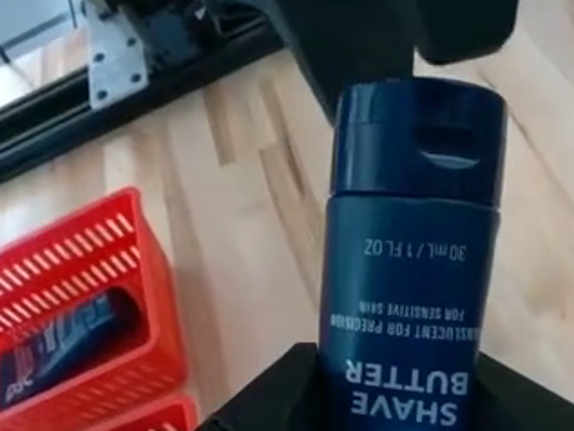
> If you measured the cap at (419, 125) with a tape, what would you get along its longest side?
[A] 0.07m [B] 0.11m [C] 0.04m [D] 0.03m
[D] 0.03m
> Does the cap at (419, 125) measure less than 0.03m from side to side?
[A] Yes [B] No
[A] Yes
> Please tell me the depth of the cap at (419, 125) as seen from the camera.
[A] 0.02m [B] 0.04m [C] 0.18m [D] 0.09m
[D] 0.09m
